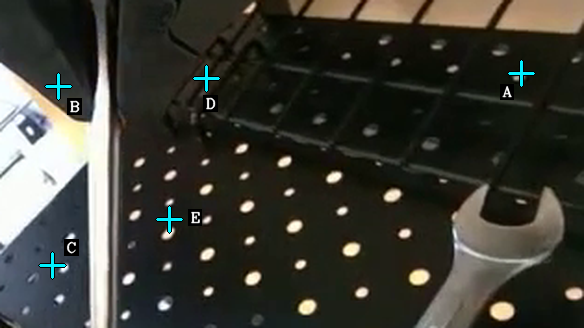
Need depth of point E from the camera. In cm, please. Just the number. 25.6
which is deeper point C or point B point C
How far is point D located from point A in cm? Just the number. 14.7
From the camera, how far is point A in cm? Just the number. 23.9
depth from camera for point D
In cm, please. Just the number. 31.5
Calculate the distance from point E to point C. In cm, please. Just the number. 6.1
